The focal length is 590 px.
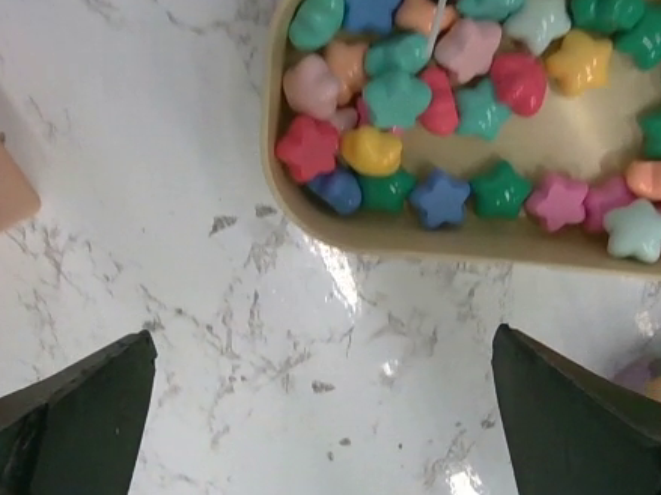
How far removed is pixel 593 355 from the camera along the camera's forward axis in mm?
270

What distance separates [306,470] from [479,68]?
20.9 centimetres

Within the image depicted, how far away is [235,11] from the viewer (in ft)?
0.760

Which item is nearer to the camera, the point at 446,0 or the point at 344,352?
the point at 446,0

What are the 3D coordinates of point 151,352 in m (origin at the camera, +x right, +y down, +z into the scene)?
(-0.046, 0.027, 0.150)

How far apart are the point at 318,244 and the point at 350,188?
41 millimetres

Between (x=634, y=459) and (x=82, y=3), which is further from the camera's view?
(x=82, y=3)

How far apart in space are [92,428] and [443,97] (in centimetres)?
15.9

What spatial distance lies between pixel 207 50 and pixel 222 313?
0.115 m

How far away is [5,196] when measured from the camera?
0.241 m

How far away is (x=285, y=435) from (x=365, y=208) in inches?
5.05

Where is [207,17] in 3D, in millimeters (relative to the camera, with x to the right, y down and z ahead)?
(-48, -90, 233)

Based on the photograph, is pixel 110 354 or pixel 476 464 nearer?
pixel 110 354

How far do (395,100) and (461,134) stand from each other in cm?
3.9

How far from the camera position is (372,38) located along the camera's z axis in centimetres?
22.2

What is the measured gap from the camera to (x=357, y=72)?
21.7 centimetres

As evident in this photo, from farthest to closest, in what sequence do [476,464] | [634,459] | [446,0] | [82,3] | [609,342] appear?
1. [476,464]
2. [609,342]
3. [82,3]
4. [446,0]
5. [634,459]

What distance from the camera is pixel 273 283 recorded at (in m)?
0.267

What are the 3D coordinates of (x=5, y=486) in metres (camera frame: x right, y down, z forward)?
(-0.045, 0.033, 0.080)

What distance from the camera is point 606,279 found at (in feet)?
0.845

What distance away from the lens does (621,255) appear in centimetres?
21.8

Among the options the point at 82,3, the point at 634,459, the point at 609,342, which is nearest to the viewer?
the point at 634,459

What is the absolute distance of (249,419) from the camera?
0.291 m
